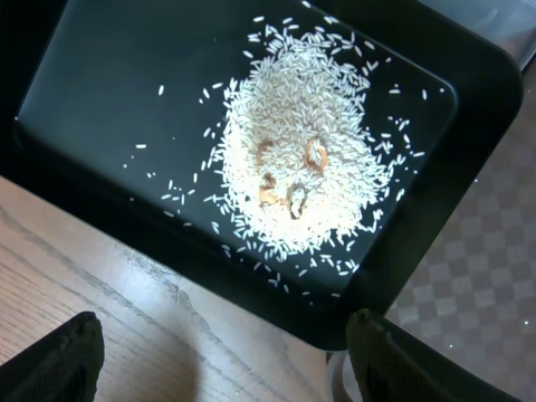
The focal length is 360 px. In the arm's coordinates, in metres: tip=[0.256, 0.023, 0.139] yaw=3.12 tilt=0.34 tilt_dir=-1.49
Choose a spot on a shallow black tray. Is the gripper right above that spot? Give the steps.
Shallow black tray: at (59, 106)
Going straight down, the gripper lands at: (229, 226)
Gap right in the picture ≈ -0.113 m
Gap up in the picture ≈ 0.079 m
Picture right, in the arm's axes = (cos(yaw), sin(yaw)) = (cos(3.12), sin(3.12)) = (-1.000, 0.022)
Picture up, in the arm's axes = (-sin(yaw), cos(yaw)) = (-0.022, -1.000)
Move = gap right × picture right + gap up × picture up = -0.113 × (-1.000, 0.022) + 0.079 × (-0.022, -1.000) = (0.111, -0.081) m
Target = tip + move = (0.256, 0.023) + (0.111, -0.081) = (0.367, -0.058) m
Length of the move = √(0.111² + (-0.081)²) = 0.137 m
Lined up (within 0.02 m)? 0.137 ≥ 0.02, so no
